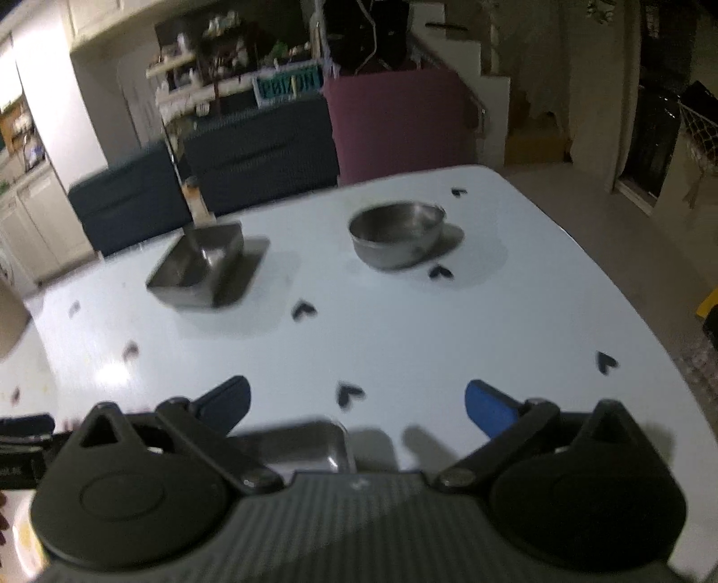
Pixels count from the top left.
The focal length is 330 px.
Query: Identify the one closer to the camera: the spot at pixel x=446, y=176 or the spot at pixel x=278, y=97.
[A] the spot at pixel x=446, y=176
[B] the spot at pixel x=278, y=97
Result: A
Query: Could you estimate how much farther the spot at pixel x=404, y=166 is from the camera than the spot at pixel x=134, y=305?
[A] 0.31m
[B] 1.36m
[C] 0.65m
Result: B
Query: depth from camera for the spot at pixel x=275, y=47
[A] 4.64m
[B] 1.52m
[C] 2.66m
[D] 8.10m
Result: B
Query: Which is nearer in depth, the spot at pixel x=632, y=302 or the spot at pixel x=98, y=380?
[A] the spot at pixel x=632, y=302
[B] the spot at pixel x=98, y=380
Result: B
